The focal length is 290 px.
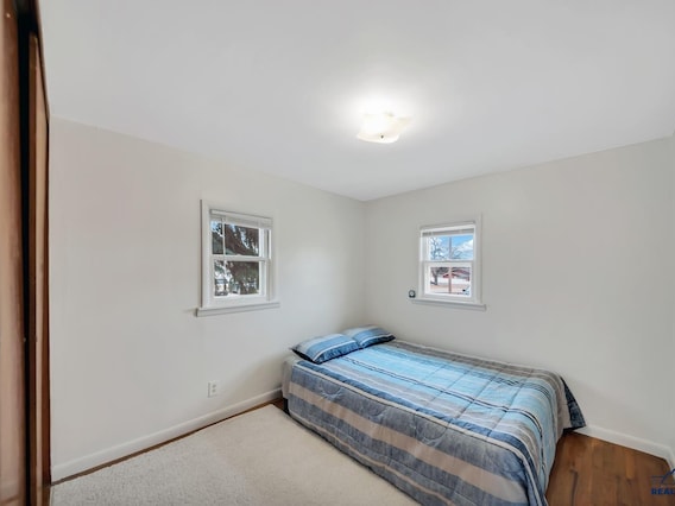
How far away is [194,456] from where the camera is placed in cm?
205

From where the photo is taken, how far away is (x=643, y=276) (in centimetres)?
215

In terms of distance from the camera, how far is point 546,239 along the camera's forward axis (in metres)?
2.57

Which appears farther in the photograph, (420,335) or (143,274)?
(420,335)

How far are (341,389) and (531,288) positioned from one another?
192 centimetres

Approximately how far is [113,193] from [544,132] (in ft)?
9.96

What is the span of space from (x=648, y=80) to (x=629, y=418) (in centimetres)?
233

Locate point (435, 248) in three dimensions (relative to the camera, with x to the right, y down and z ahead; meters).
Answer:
(1.15, -0.05, 3.39)

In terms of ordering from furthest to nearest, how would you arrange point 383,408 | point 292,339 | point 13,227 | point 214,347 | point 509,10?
point 292,339 > point 214,347 > point 383,408 > point 509,10 > point 13,227

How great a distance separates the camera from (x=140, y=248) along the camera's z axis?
7.10ft

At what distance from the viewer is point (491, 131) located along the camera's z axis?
2.00 m

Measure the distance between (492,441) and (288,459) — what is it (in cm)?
135

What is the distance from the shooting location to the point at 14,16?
80cm

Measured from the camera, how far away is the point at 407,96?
162 cm

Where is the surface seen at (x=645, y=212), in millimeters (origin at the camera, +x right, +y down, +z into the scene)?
(2293, -304, 2147)

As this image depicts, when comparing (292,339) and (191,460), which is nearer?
(191,460)

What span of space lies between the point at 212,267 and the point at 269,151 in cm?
112

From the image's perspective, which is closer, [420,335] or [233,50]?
[233,50]

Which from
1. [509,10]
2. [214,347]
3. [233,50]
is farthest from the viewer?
[214,347]

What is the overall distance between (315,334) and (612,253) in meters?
2.80

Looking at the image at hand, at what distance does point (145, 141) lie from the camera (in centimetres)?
219

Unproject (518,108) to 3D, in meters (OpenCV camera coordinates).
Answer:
(1.08, -0.86, 1.72)

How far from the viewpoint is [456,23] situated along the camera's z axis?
1.14 metres
